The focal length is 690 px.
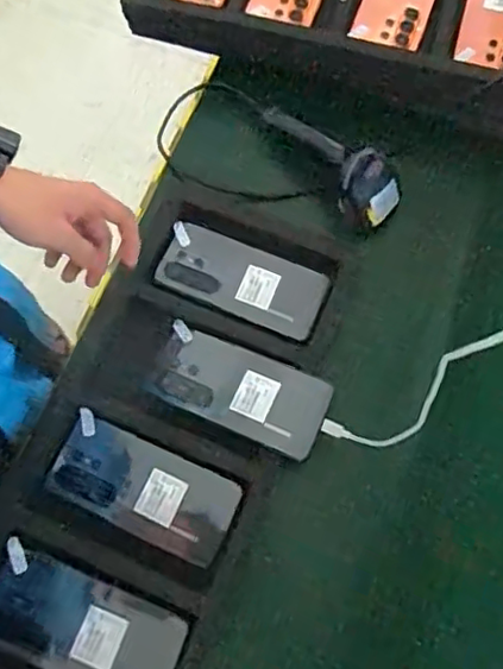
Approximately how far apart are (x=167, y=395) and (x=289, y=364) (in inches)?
4.76

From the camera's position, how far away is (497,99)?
2.320 ft

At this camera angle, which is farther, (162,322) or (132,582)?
(162,322)

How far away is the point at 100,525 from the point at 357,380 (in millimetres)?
267

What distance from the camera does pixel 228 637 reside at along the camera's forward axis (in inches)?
24.50

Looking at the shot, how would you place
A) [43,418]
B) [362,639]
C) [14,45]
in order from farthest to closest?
[14,45]
[43,418]
[362,639]

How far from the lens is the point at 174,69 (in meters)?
1.60

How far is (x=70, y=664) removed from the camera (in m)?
0.62

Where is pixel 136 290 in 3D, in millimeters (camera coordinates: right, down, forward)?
(-117, -48, 711)

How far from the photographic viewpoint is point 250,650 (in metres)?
0.62

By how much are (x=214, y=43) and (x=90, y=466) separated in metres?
0.48

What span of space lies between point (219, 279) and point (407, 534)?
30.1 cm

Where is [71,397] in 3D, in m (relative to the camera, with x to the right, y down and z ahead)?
(-0.170, 0.056, 0.677)

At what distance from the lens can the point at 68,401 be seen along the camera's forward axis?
0.68 metres

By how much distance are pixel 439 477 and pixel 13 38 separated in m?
1.44

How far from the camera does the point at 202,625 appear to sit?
62.7cm

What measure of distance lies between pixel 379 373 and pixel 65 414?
0.30 metres

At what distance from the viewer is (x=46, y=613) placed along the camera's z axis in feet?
2.06

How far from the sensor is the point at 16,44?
1569 mm

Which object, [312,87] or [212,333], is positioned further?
[312,87]

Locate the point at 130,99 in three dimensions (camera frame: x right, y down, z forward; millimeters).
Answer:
(-292, -571, 1622)

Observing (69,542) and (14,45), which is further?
(14,45)

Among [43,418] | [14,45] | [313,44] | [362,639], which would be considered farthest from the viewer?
[14,45]
